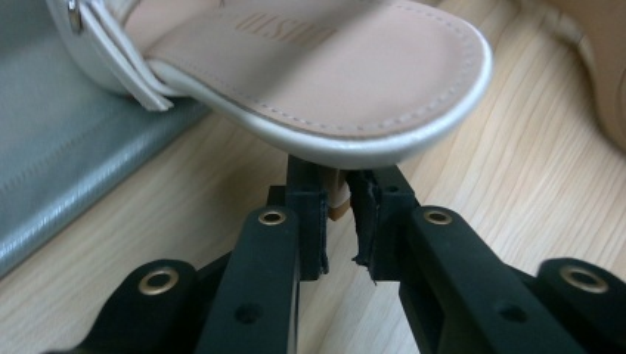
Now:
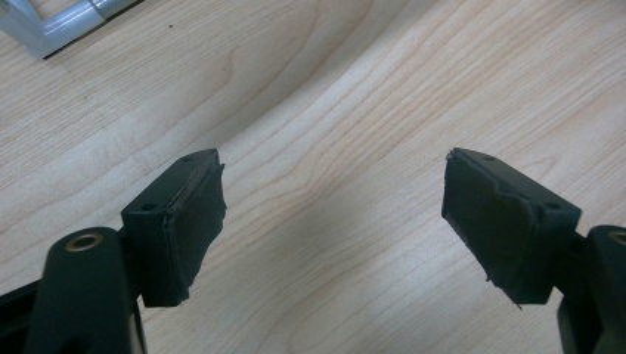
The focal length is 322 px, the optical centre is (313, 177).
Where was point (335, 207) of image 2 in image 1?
out of view
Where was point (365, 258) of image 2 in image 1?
out of view
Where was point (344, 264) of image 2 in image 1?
out of view
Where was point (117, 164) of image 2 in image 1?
out of view
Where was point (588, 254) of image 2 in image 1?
on the gripper
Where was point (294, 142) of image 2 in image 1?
out of view
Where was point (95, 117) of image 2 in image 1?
out of view
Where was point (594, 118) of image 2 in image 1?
out of view
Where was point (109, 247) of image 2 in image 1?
on the gripper
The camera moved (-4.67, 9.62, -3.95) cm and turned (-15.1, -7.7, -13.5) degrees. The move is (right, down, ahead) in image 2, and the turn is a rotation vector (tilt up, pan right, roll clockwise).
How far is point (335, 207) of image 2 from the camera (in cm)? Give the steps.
Match in image 1: out of view, so can't triangulate
Estimated depth ≈ 14.7 cm
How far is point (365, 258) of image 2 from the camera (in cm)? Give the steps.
Match in image 1: out of view, so can't triangulate
Estimated depth ≈ 14.4 cm
